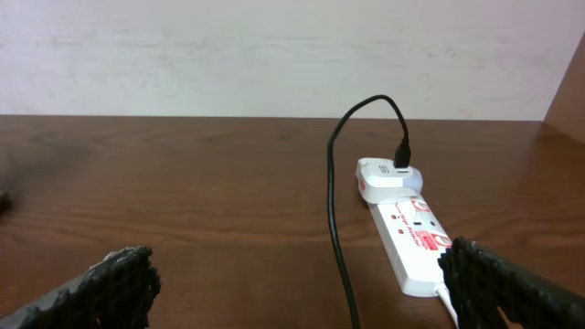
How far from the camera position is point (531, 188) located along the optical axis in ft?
1.359

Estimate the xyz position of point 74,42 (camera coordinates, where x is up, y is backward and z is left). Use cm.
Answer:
(22.2, -53.9, 39.5)

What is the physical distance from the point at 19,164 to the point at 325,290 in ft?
1.644

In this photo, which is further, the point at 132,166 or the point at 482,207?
the point at 132,166

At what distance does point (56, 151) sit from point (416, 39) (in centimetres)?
66.1

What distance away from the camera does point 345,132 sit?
1.826 ft

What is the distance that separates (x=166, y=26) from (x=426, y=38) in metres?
0.475

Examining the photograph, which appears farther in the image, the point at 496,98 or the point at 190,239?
the point at 496,98

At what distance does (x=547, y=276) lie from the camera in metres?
0.290

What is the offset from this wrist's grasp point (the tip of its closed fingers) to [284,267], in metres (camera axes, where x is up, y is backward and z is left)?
(-0.069, -0.199, 0.005)

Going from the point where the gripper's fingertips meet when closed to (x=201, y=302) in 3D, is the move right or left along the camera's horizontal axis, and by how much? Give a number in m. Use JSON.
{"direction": "left", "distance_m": 0.078}

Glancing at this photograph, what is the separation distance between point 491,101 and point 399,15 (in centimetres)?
27.6

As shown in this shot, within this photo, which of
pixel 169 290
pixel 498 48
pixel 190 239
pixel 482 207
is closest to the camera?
pixel 169 290

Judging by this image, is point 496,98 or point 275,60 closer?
point 275,60

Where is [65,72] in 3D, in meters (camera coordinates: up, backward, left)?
(0.174, -0.566, 0.433)

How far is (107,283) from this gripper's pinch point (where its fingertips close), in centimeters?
5.1

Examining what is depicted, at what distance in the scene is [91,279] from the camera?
2.91 inches

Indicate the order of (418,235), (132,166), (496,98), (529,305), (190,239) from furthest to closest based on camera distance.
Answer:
(496,98), (132,166), (190,239), (418,235), (529,305)

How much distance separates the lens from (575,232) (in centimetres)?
34.2

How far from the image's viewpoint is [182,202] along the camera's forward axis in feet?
1.242

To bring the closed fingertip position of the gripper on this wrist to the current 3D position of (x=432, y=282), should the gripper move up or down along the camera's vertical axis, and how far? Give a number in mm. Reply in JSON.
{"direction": "down", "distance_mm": 71}

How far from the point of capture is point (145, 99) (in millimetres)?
598

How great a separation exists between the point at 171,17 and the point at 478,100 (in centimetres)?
62.2

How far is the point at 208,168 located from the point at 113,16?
334mm

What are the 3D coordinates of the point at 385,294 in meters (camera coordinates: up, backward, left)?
(-0.120, -0.269, -0.087)

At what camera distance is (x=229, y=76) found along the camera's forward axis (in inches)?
22.77

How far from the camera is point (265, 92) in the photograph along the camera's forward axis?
59.6cm
